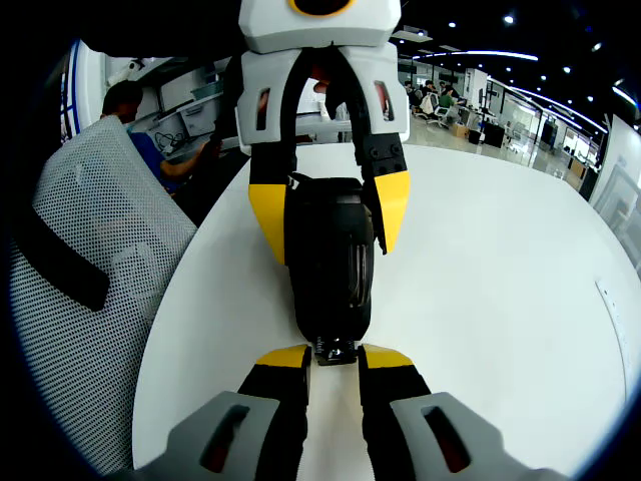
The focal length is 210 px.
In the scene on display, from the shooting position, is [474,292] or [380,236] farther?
[474,292]

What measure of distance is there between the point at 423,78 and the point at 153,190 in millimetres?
6246

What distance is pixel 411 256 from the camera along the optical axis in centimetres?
18.5

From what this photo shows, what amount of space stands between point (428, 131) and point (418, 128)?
0.223 meters

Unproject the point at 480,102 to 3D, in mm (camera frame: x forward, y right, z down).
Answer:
(2974, 3360, -3185)

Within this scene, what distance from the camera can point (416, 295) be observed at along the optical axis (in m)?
0.155

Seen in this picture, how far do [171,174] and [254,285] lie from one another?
98.5 centimetres

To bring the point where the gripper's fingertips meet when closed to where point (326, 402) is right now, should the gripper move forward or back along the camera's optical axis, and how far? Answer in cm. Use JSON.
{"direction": "back", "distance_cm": 2.3}

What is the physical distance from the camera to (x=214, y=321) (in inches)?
5.66

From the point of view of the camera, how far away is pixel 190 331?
0.136m

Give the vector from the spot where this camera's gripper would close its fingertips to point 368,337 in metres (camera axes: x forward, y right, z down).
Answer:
(0.008, 0.023, 0.000)

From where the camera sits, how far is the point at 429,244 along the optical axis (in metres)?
0.195

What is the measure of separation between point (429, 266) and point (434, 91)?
18.572 ft

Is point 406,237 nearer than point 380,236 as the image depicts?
No

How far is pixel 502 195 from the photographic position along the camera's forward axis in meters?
0.274

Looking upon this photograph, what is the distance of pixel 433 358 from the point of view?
4.59 inches

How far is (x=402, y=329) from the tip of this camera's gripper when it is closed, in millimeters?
49

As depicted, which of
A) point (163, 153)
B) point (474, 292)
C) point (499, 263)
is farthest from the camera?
point (163, 153)

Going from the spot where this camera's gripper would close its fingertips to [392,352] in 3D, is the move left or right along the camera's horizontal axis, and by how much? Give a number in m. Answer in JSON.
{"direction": "right", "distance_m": 0.027}

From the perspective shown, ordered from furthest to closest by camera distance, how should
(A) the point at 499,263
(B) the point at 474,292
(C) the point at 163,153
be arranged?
1. (C) the point at 163,153
2. (A) the point at 499,263
3. (B) the point at 474,292

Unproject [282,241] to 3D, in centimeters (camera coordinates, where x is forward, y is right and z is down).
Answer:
(11.7, -2.5, -0.3)

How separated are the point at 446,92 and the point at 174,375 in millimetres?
5991

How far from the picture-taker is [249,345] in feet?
0.429

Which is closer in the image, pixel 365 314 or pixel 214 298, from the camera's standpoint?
pixel 365 314

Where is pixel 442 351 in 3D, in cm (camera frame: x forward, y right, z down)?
(11.9, 7.9, 7.3)

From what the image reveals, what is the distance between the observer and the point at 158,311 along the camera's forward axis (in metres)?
0.146

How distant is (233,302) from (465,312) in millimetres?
187
